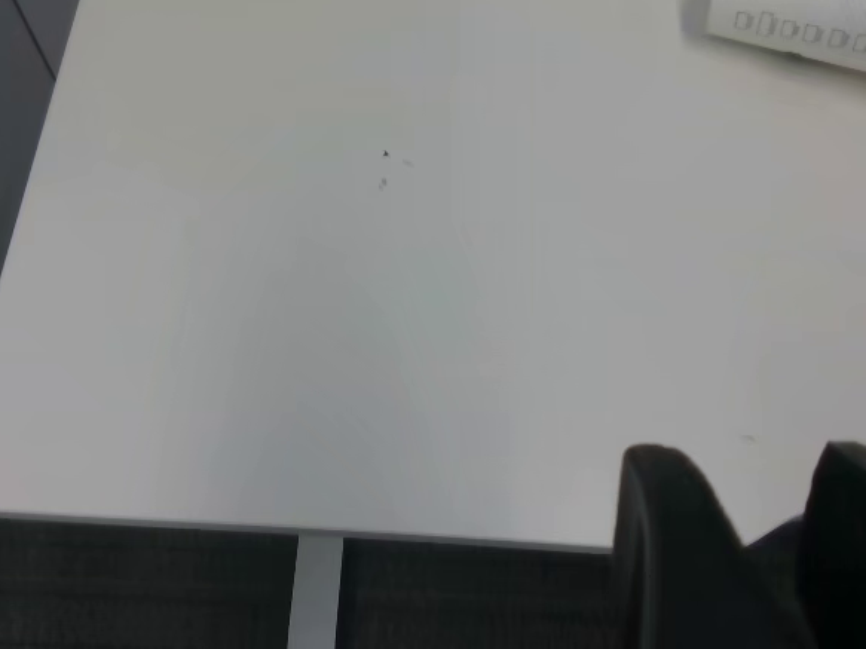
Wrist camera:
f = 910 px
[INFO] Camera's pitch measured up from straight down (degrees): 24
